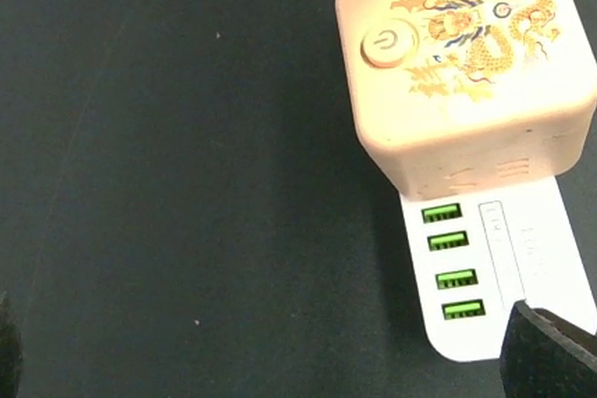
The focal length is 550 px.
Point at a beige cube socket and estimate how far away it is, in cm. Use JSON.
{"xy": [475, 80], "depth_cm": 12.9}
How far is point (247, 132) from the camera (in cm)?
25.1
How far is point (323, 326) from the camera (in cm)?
21.1
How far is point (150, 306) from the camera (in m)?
0.239
